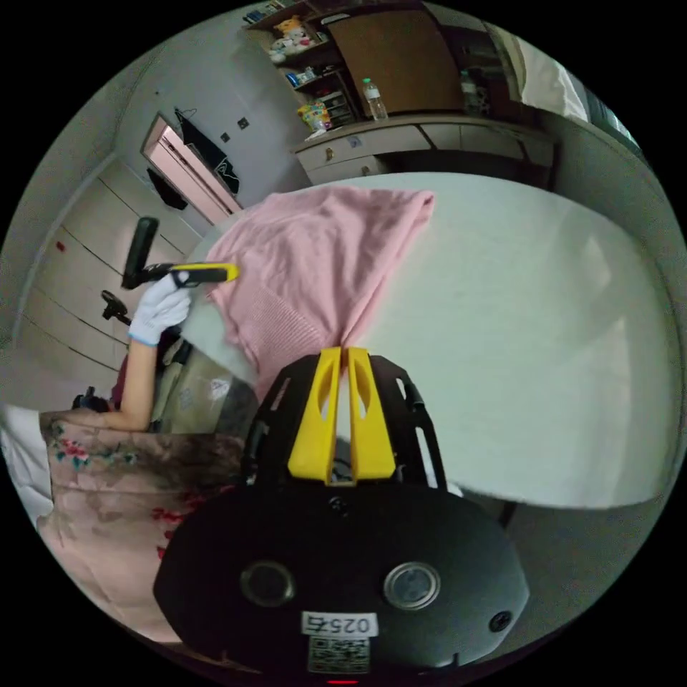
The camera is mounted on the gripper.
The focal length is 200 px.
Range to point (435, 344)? approx. 17.4cm
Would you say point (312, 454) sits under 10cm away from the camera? yes
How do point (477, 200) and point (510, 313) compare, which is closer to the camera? point (510, 313)
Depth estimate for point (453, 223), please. approx. 21.6cm
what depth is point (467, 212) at approx. 21.5cm
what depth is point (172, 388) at approx. 80.5cm
